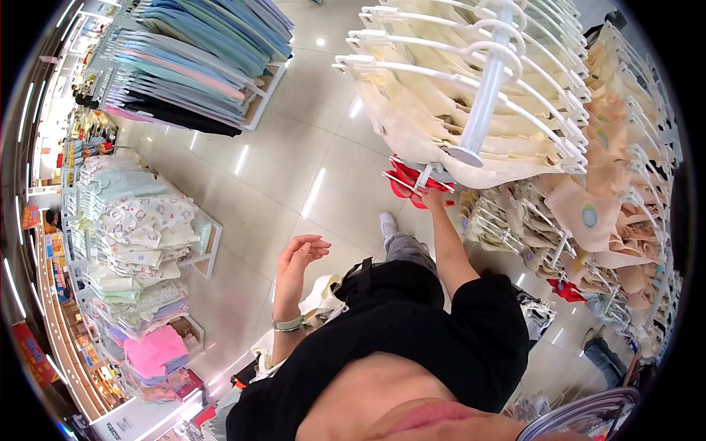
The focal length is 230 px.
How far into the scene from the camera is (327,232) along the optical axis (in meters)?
1.517

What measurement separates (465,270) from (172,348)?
7.545 feet

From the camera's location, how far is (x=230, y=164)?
5.519 ft

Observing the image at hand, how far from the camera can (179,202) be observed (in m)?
1.175

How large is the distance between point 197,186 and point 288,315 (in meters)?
1.897

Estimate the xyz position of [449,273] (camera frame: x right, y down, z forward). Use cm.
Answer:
(20.3, 10.5, 39.0)

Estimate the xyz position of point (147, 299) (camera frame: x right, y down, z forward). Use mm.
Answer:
(-1204, 496, 930)

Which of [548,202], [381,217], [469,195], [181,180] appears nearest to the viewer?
[548,202]

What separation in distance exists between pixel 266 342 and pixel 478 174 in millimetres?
606

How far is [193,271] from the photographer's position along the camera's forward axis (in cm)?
179.8

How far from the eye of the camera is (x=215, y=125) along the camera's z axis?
1017 mm

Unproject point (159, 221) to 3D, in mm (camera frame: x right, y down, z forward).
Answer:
(-1068, 17, 995)

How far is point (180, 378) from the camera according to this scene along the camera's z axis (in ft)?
4.766

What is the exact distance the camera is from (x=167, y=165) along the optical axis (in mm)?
1776

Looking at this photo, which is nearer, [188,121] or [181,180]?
[188,121]

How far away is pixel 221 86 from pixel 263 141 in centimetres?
62.6

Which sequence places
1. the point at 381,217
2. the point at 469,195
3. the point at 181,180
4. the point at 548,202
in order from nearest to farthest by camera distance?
the point at 548,202, the point at 469,195, the point at 381,217, the point at 181,180

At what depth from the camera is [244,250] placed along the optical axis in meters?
1.655

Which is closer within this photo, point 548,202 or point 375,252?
point 548,202

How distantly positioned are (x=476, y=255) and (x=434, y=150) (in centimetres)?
122.1

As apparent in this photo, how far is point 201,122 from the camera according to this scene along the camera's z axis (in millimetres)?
930

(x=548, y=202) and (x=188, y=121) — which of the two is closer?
(x=548, y=202)

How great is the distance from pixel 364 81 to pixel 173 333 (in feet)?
7.929
